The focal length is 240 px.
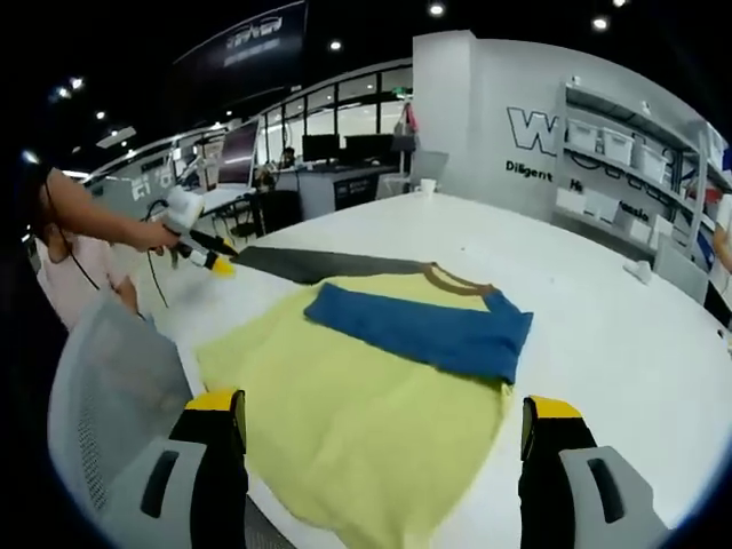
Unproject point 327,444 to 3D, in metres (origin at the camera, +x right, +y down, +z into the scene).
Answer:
(-0.049, 0.147, 0.186)

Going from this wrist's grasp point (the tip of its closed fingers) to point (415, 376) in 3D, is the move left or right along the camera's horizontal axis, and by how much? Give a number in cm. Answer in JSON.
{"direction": "right", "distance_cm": 2.9}

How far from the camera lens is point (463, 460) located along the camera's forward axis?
17.1 centimetres

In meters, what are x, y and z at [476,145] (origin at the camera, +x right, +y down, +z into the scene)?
(1.057, -1.549, 2.191)

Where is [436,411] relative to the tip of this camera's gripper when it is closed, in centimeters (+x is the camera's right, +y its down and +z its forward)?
(4.6, 7.3, 9.3)

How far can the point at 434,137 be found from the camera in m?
2.262

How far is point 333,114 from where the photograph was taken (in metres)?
3.679

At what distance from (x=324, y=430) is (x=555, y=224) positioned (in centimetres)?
265.5

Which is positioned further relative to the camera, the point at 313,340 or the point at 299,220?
the point at 299,220

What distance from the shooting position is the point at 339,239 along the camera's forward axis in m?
0.601

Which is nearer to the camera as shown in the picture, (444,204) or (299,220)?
(444,204)

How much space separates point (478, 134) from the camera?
2125mm

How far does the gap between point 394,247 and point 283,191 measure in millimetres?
2443

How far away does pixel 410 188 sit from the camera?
7.866ft

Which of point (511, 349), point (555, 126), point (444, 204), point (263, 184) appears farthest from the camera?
point (263, 184)

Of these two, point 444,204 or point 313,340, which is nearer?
point 313,340

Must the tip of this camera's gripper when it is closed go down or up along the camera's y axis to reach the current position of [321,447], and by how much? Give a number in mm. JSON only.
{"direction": "down", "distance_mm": 94}

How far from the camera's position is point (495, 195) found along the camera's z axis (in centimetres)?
234.5

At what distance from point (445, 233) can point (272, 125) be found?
251.16 inches

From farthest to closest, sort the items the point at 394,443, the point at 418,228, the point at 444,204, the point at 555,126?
the point at 555,126 → the point at 444,204 → the point at 418,228 → the point at 394,443

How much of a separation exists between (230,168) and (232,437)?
918 millimetres

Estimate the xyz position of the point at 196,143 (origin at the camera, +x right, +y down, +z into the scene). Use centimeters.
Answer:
(-436.0, -338.3, 370.2)

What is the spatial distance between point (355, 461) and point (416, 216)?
2.410 ft

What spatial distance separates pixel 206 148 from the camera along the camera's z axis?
391.2cm

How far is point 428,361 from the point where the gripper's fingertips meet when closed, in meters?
0.159

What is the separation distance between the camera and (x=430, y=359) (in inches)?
10.86

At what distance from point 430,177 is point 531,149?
1.183 m
